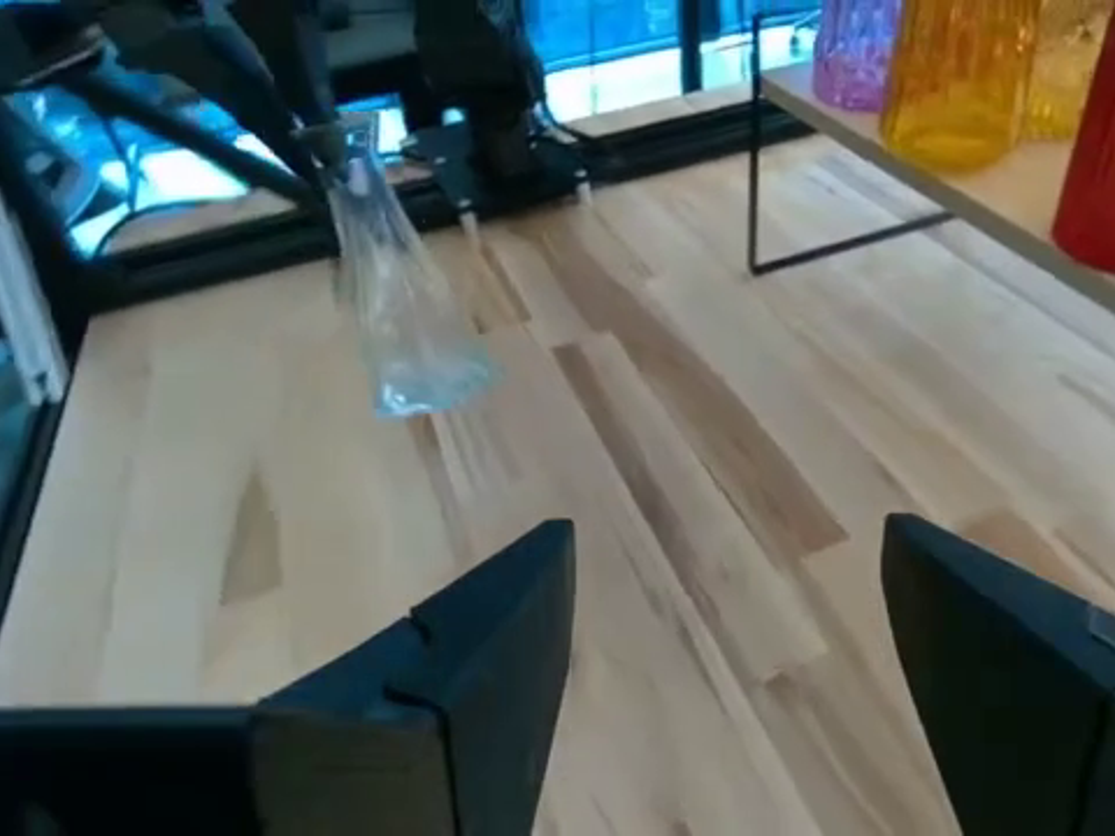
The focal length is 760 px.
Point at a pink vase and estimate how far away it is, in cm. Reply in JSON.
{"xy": [855, 73], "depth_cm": 40.3}
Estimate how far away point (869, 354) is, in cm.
49.4
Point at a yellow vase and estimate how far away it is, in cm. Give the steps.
Position in the image: (962, 56)
Edges: (892, 69), (1025, 92)
Apparent size = √((1025 − 892)² + (92 − 69)²) = 135 px
Real size ≈ 5.9 cm
Distance = focal length × real size ÷ apparent size = 760 × 5.9 ÷ 135 = 33.2 cm
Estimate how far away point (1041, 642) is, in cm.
6.9
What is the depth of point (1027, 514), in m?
0.384
